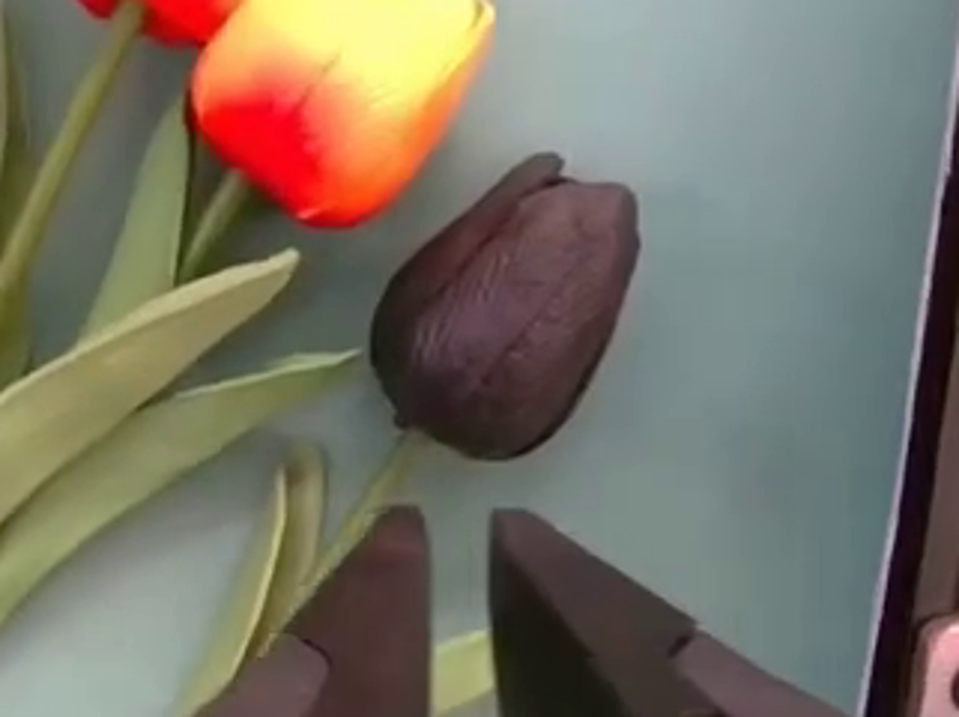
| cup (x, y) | Not in frame |
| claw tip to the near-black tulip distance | 2 in |
